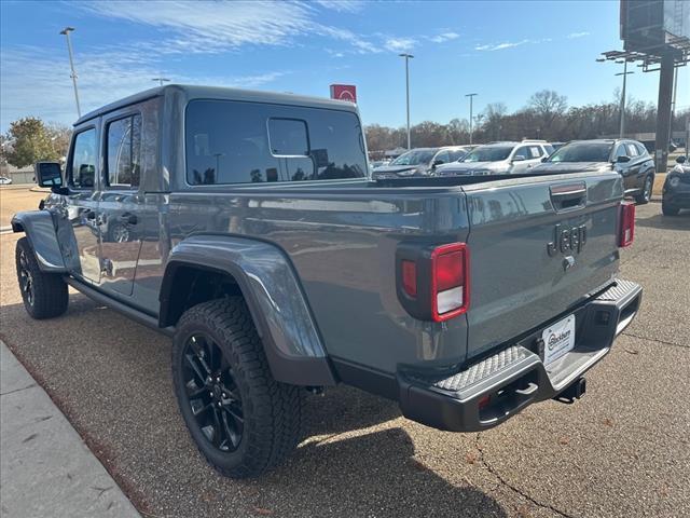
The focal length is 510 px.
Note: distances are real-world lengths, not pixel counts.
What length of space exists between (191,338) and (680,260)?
6649 mm

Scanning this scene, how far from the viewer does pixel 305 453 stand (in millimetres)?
2756

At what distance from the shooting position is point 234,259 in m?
2.31

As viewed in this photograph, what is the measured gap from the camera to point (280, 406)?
2.36 meters

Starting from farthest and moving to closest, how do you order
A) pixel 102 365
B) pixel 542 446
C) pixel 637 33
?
pixel 637 33, pixel 102 365, pixel 542 446

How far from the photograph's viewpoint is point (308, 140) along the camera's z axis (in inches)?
142

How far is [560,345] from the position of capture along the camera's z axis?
2482 millimetres

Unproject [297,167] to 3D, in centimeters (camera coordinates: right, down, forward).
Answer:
(-33, -62, 351)

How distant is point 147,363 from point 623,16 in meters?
31.5

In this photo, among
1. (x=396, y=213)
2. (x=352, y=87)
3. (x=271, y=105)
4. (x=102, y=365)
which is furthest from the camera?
(x=352, y=87)

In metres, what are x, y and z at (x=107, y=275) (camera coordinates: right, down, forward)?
(-1.76, 0.12, 3.79)

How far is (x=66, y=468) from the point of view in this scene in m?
2.70

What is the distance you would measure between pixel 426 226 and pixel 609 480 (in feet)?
5.42

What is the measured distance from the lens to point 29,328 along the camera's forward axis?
5.08 m

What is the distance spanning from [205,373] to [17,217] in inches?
137

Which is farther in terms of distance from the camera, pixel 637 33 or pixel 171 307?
pixel 637 33

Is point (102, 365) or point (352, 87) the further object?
point (352, 87)

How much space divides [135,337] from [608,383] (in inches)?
153

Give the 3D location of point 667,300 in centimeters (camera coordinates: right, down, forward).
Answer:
(318, 41, 505)

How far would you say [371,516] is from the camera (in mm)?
2258

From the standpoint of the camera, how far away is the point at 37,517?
2348 millimetres

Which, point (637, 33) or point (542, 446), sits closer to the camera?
point (542, 446)

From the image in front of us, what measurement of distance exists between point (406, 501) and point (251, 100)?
8.14 ft
